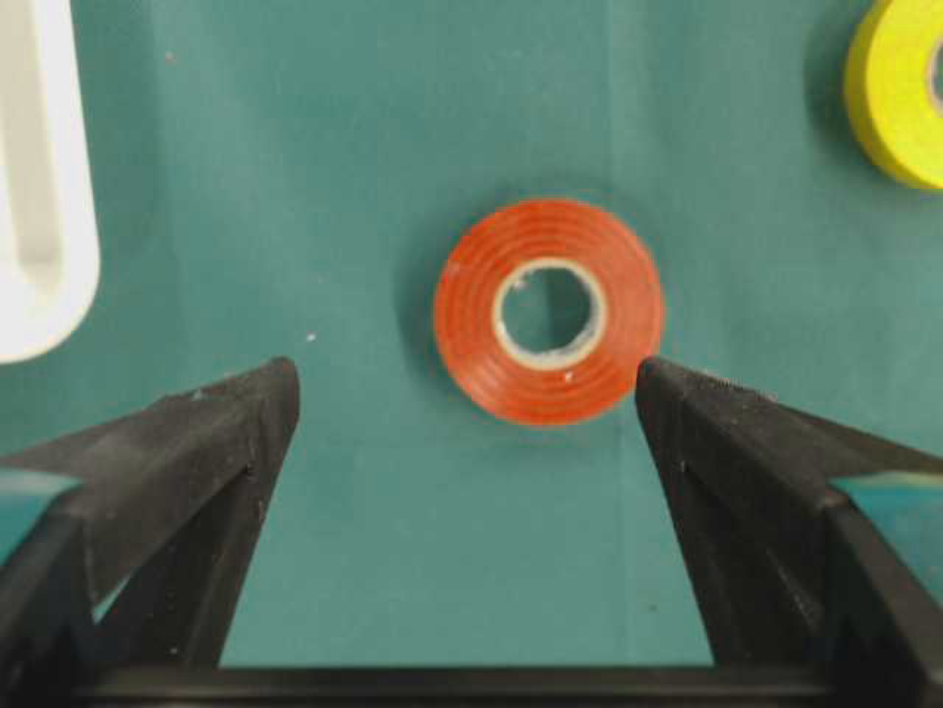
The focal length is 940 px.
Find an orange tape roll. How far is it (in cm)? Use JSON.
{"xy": [557, 387], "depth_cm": 30.6}
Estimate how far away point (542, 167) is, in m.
0.312
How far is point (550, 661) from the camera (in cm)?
34.1
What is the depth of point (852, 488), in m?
0.100
